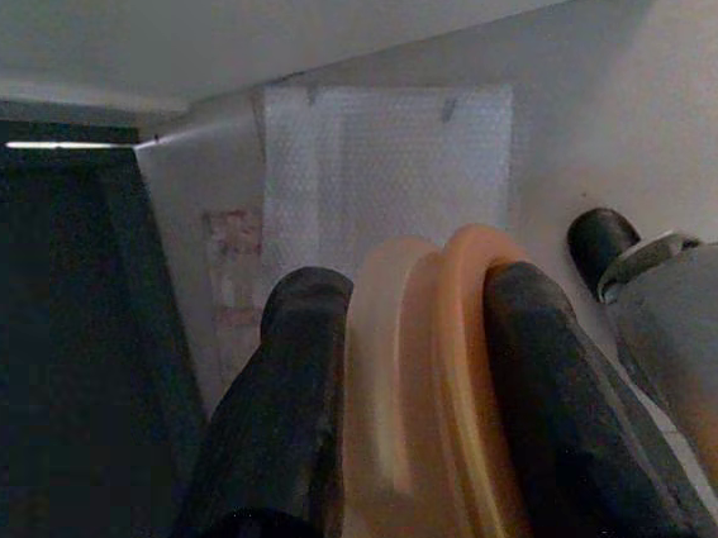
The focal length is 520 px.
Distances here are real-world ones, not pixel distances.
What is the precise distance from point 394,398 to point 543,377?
1.9 centimetres

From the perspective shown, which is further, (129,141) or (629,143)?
(129,141)

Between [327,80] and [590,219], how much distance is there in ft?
1.10

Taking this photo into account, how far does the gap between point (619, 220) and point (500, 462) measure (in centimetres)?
54.7

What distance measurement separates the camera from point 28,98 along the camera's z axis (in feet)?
1.67

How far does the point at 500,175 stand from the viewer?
56.3cm

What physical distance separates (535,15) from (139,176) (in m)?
0.54

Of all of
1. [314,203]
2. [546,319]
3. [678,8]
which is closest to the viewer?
[546,319]

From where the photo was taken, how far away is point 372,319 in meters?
0.08

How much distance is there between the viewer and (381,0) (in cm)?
42.0

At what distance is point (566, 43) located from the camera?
0.52m

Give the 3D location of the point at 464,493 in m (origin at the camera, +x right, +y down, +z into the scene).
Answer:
(0.012, 0.026, 0.060)

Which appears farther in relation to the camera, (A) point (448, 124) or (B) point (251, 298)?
(B) point (251, 298)

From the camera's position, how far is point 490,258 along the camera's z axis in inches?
3.64

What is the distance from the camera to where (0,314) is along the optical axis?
52.1 cm

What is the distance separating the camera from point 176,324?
2.455ft

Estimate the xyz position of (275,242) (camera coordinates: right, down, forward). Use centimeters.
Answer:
(-10.7, -3.4, 67.2)

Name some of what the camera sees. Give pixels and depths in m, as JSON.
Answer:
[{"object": "peach-coloured lid", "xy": [431, 377], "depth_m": 0.070}]
